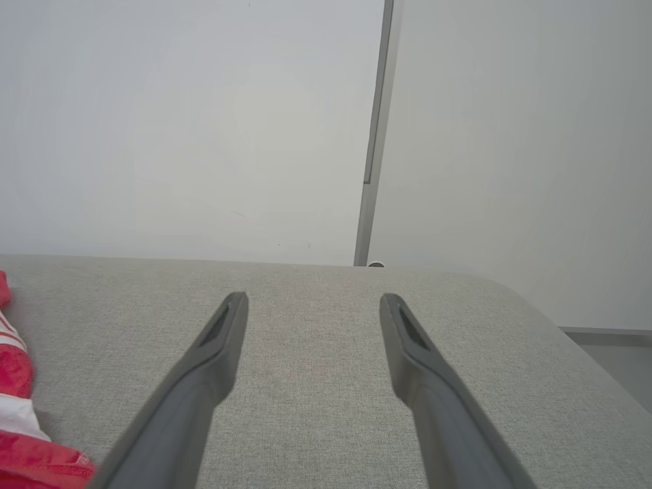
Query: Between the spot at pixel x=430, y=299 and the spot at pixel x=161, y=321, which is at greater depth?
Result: The spot at pixel x=430, y=299 is the farther one.
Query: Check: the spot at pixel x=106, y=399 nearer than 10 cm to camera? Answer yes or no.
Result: No.
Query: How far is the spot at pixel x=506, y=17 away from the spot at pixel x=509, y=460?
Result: Approximately 67.8 cm.
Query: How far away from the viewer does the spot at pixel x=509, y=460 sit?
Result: Looks like 5.8 cm.
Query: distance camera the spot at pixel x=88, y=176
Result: Around 55.5 cm.
